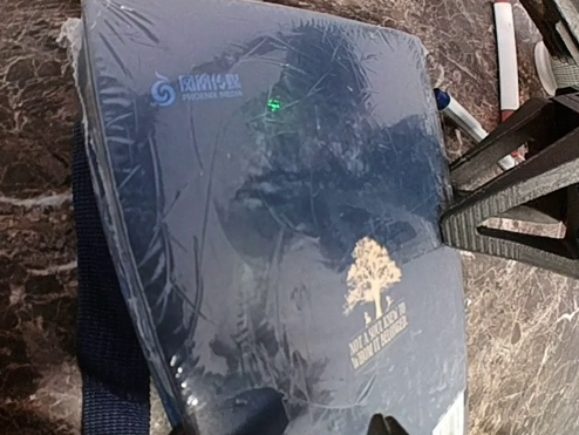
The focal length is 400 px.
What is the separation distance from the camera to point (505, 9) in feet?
0.777

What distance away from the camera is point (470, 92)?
219 millimetres

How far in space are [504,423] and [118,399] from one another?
0.285 m

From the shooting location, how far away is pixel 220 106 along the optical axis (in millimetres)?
94

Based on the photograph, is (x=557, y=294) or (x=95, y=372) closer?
(x=95, y=372)

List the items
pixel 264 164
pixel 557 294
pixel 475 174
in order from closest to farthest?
1. pixel 264 164
2. pixel 475 174
3. pixel 557 294

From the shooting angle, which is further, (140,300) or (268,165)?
(268,165)

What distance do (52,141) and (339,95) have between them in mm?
91

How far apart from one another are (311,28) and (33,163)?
0.096 meters

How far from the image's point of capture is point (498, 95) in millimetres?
238

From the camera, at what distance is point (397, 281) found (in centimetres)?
13.8

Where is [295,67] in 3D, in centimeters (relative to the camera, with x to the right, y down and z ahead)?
(0.2, -4.4, 11.2)

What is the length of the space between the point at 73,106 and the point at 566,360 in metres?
0.451

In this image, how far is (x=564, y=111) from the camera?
0.508 ft

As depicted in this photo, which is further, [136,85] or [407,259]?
[407,259]

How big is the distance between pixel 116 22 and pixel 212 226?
0.171 ft

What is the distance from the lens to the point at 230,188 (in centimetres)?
9.4

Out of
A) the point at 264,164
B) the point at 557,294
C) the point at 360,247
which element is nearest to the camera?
the point at 264,164

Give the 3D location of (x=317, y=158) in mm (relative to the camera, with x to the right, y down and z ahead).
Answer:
(8, -17, 114)

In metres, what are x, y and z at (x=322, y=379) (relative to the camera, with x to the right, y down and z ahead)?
(0.010, 0.046, 0.109)

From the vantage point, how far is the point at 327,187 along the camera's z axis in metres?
0.117

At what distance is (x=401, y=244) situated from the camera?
0.462 feet

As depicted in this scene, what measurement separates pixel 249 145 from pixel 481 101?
18.9 centimetres
